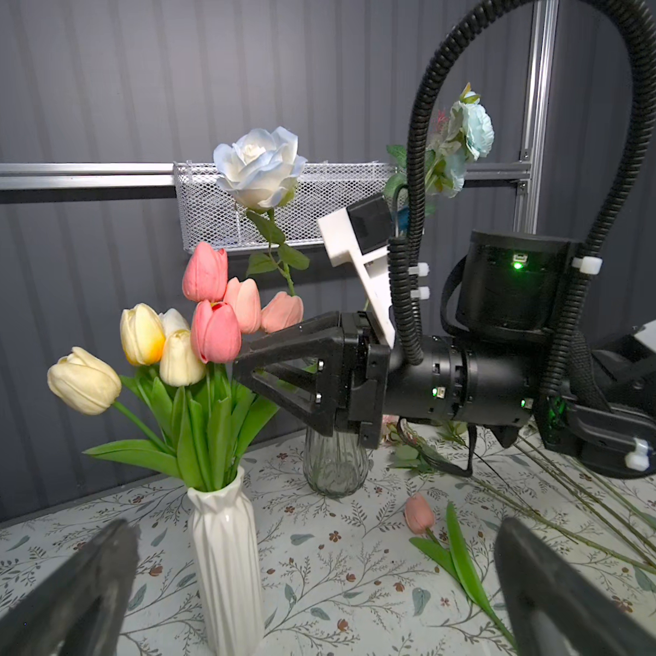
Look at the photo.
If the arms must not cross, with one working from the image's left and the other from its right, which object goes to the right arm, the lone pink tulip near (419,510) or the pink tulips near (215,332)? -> the lone pink tulip
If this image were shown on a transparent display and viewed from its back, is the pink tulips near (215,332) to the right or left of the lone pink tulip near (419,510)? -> right
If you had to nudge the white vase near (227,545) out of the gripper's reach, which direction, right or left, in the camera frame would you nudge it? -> left
